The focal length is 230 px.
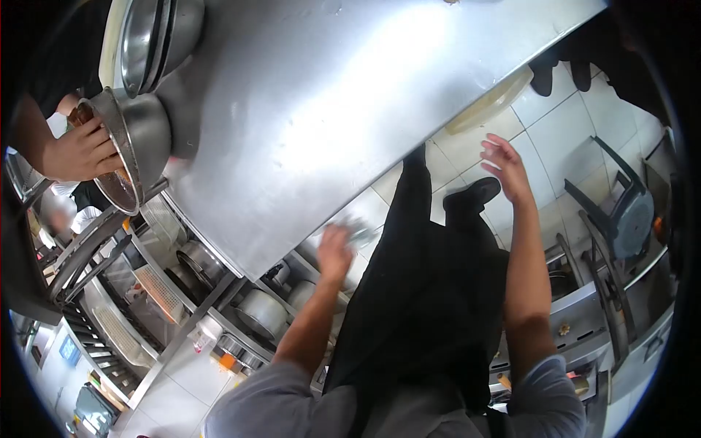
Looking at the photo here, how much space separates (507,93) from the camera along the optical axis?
395 mm

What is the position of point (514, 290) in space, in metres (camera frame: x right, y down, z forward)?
(0.311, 0.117, 0.305)

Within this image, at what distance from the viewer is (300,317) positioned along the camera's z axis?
0.447 metres

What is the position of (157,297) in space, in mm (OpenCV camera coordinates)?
(-826, 324, 710)

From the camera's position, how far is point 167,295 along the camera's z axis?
0.769 meters

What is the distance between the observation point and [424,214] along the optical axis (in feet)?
2.438

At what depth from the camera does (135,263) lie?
0.741m

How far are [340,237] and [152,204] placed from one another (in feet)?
3.850

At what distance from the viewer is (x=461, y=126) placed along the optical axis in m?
0.496

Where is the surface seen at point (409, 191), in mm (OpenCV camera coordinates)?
(242, -121, 785)

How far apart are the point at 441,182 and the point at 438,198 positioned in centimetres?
7.9

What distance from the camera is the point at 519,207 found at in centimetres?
33.1

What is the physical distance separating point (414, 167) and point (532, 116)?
604 mm

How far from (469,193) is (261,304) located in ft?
3.784

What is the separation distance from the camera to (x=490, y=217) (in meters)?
1.194

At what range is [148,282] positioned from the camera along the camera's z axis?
2.365 feet
